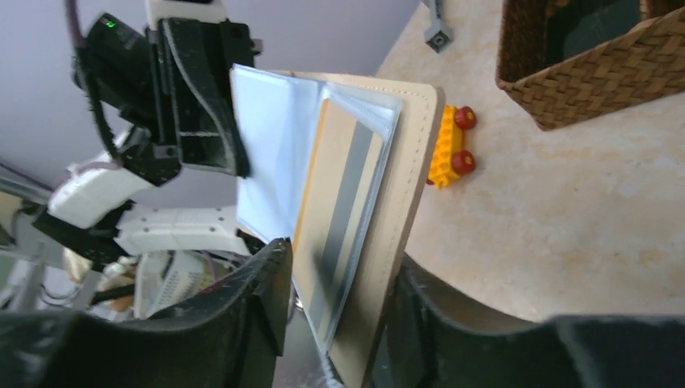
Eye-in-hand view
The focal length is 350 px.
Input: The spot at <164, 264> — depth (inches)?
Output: About 41.0 in.
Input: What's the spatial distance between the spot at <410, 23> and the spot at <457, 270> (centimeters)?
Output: About 52.6 cm.
